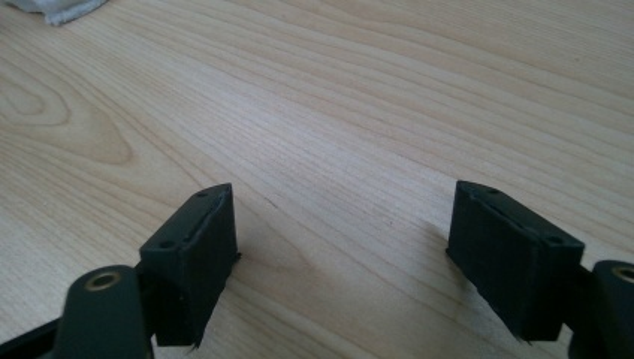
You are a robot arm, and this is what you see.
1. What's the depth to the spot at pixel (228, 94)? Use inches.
5.7
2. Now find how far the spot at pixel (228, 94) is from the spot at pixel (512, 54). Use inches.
5.5
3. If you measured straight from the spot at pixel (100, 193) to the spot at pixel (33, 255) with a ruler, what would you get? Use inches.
1.1
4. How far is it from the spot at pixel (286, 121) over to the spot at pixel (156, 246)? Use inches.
3.4
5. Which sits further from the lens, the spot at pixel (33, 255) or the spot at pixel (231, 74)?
spot at pixel (231, 74)
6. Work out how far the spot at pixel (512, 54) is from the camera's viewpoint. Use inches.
6.3
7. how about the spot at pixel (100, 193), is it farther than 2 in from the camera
Yes.
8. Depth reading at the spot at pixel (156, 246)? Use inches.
2.5
